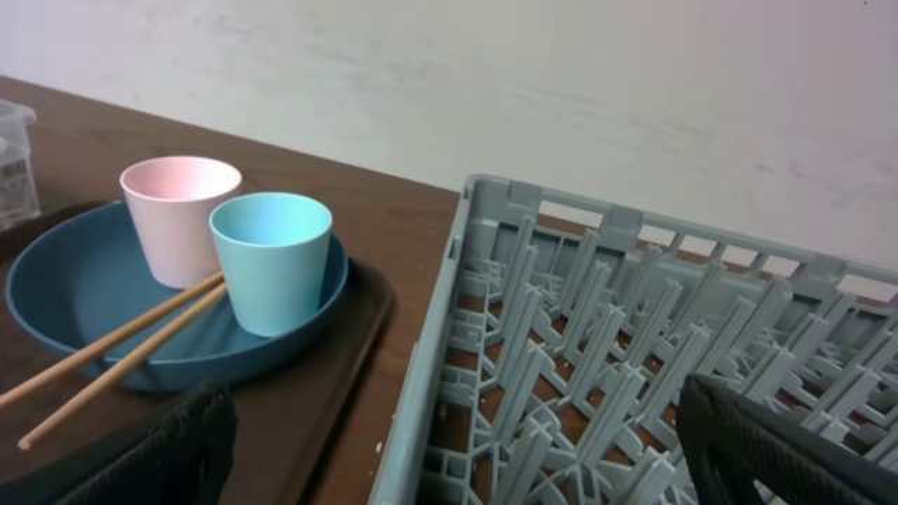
Q1. What's the left-right separation from the fingertips to the dark blue plate located at (82, 286)?
A1. 24.9 cm left

Q2. Which of the pale pink cup located at (176, 187) or the brown serving tray located at (291, 400) is nearest the gripper's fingertips?
A2. the brown serving tray

Q3. How far in the gripper's pointing direction does the dark blue plate located at (82, 286) lie beyond the fingertips?
A3. 19.6 cm

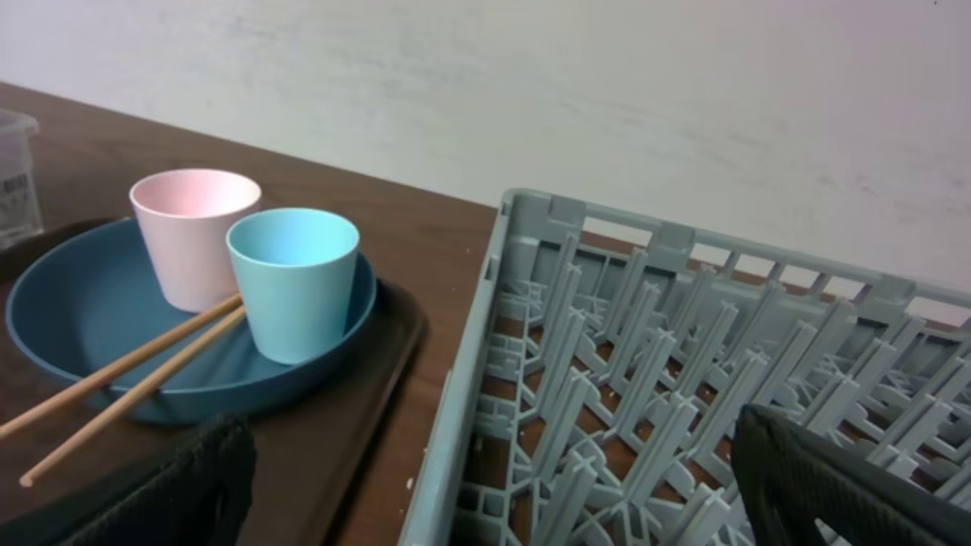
Q4. What's the left-right separation from the fingertips to the pale pink cup located at (190, 202)?
A4. 20.2 cm left

Q5. Which of the dark blue plate located at (88, 310) or the brown serving tray located at (314, 434) is nearest the gripper's fingertips?
A5. the brown serving tray

Q6. How far in the gripper's pointing direction does the pale pink cup located at (190, 202) lie beyond the fingertips?
A6. 25.3 cm

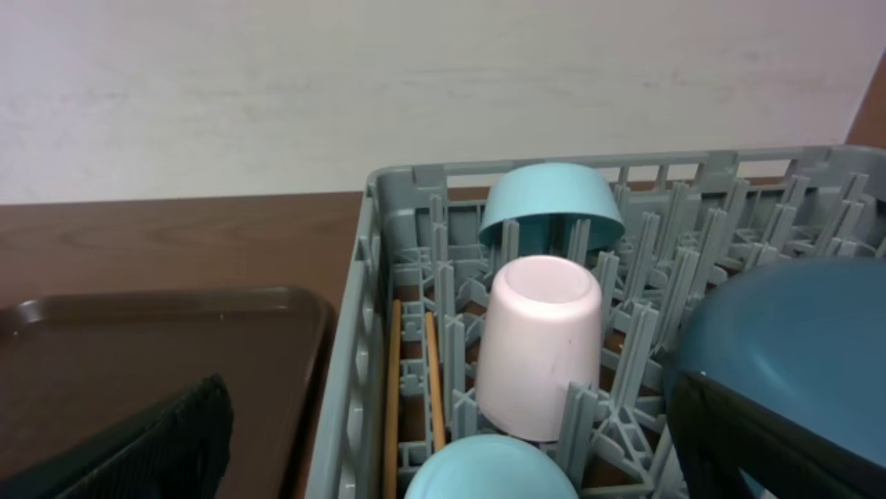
Q7. What's the left-right separation from the fingertips to the light-blue cup located at (487, 466)?
A7. 1.5 cm right

Q8. How far in the gripper's pointing direction does the light-blue cup located at (487, 466) lie beyond the fingertips?
A8. 2.8 cm

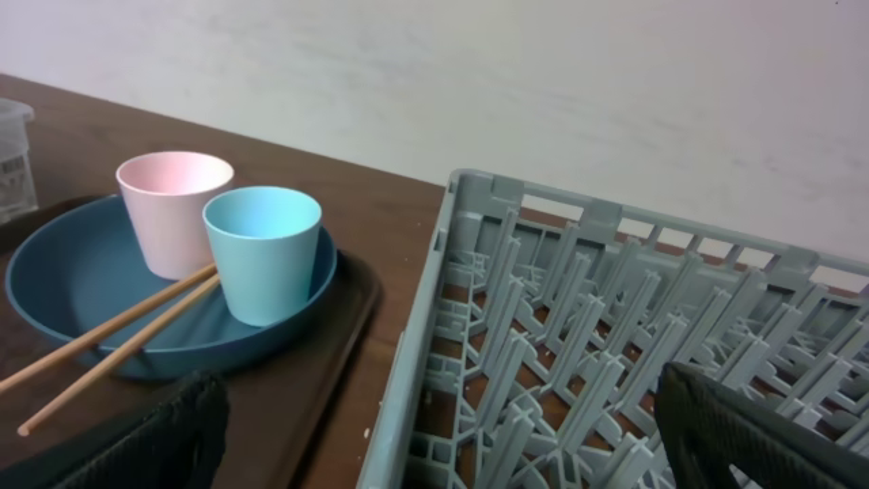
Q9. What's the left-right separation from the fingertips to the pale pink cup located at (170, 181)?
A9. 20.2 cm left

Q10. How far in the gripper's pointing direction does the pale pink cup located at (170, 181) lie beyond the fingertips?
A10. 25.3 cm

